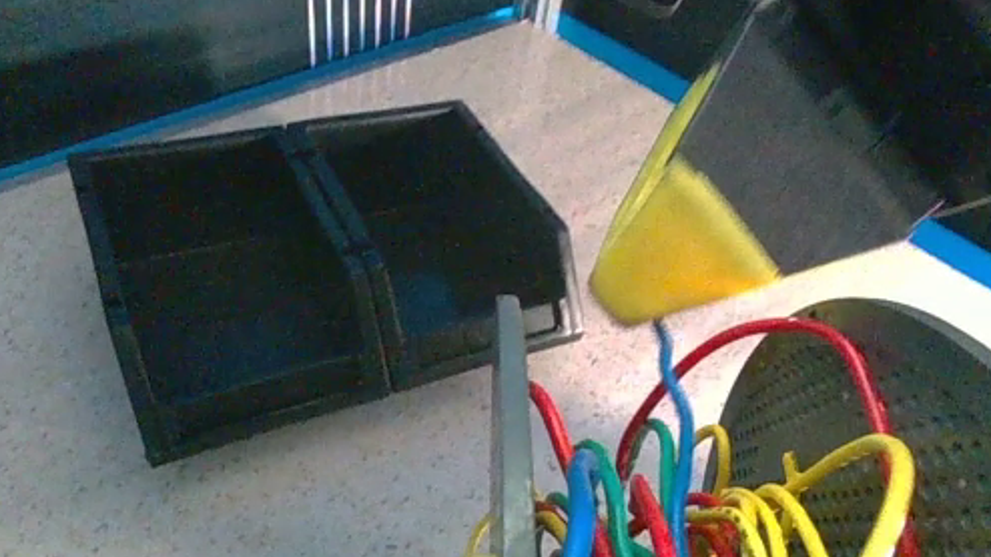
Quick check: width of the black open-topped plastic double bin at (303, 269)? Roughly is fine.

Looks like 238 mm.

